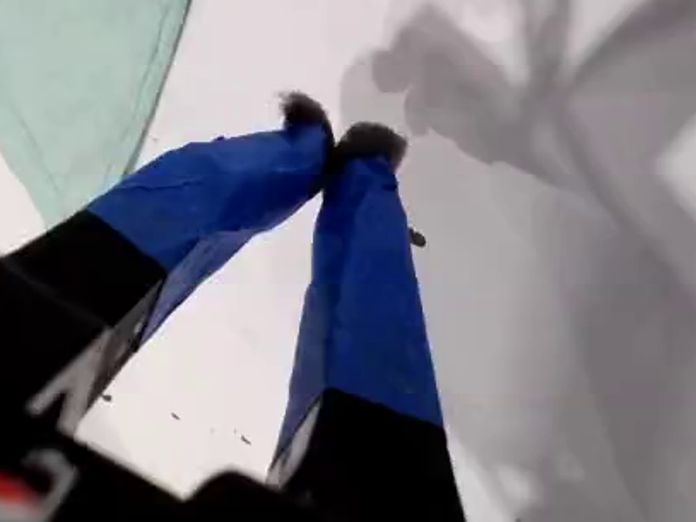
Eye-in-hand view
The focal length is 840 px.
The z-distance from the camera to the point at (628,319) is 17.1 cm.
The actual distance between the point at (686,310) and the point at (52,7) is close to 24.1 cm.
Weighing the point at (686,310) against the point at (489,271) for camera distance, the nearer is the point at (686,310).
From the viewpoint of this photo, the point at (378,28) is 19.8 cm away.
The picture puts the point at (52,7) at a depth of 29.9 cm.
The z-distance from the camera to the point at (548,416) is 19.1 cm.
